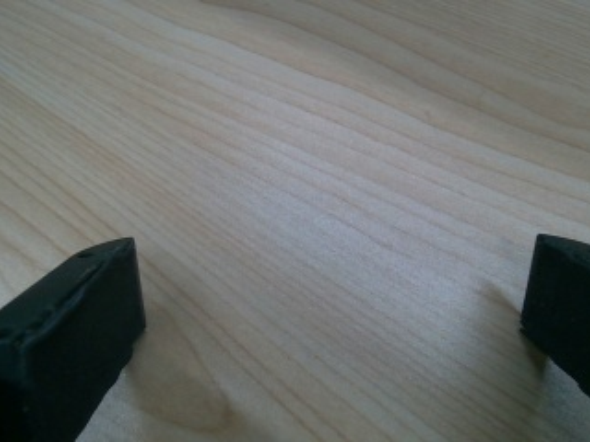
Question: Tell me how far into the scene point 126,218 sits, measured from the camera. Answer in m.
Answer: about 0.110 m

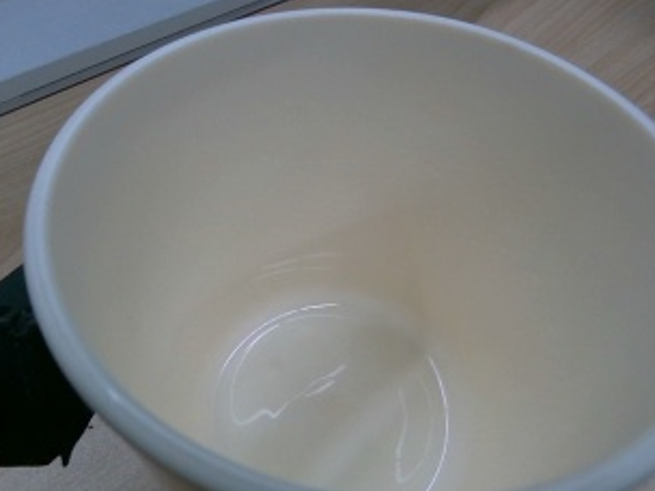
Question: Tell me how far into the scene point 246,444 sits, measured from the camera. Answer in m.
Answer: about 0.103 m

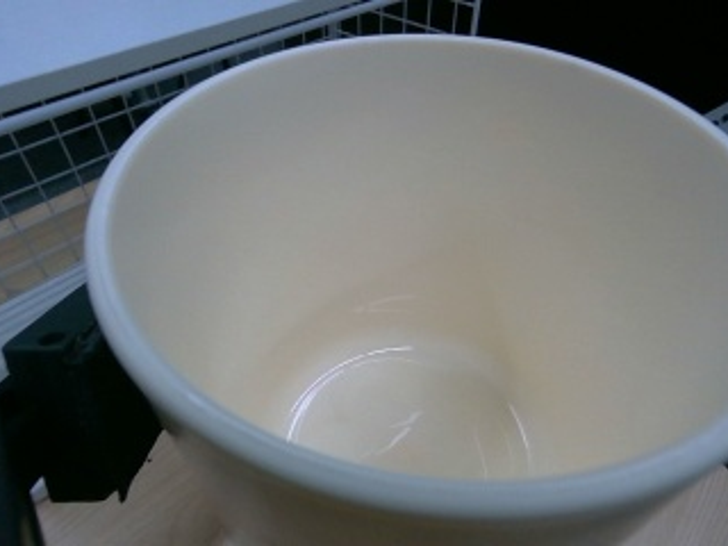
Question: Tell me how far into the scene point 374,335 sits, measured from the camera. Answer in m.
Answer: about 0.152 m

